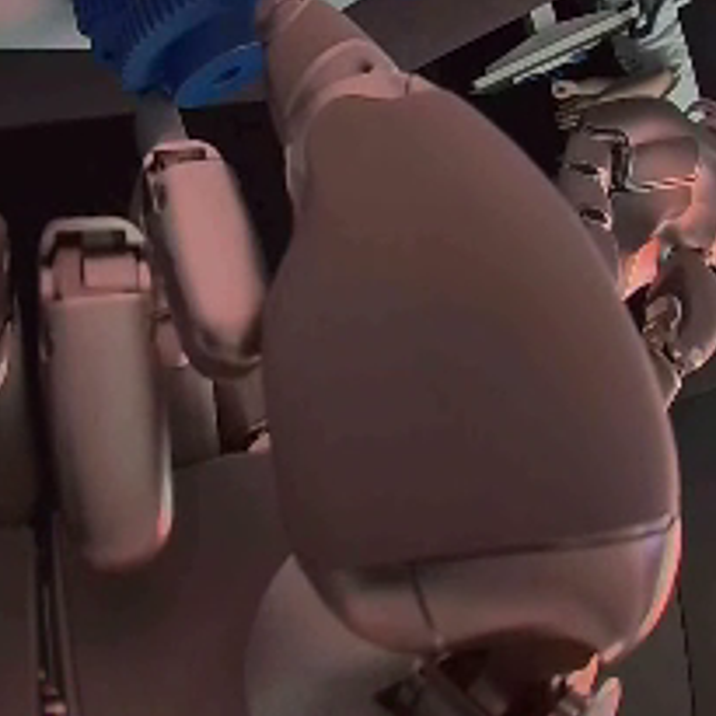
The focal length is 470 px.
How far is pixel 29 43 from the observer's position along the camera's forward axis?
0.397 ft

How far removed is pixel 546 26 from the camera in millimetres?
1259

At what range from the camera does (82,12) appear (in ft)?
0.353

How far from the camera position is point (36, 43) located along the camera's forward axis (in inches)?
4.88
